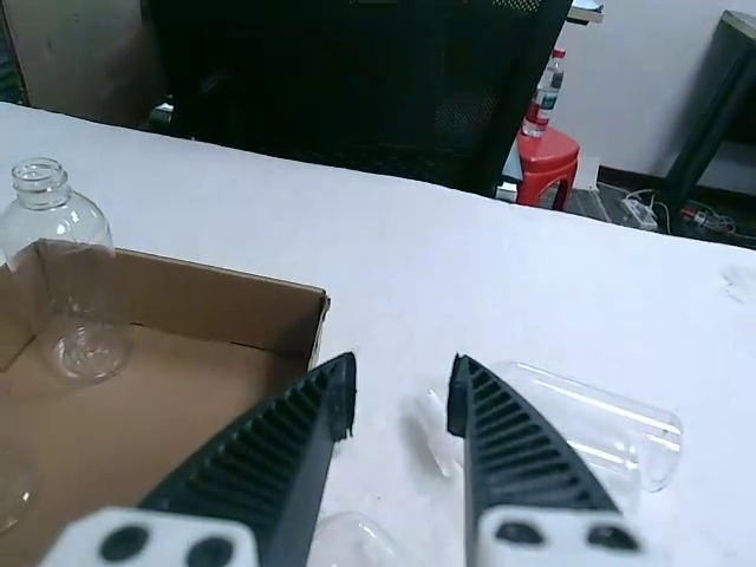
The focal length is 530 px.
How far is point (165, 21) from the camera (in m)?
0.54
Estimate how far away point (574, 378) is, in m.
0.32
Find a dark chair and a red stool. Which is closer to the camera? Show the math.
Dark chair: pixel (353, 83), depth ≈ 56.3 cm
Red stool: pixel (549, 160), depth ≈ 110.9 cm
Comparison: 56.3 < 110.9
Closer: dark chair
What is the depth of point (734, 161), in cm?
152.5
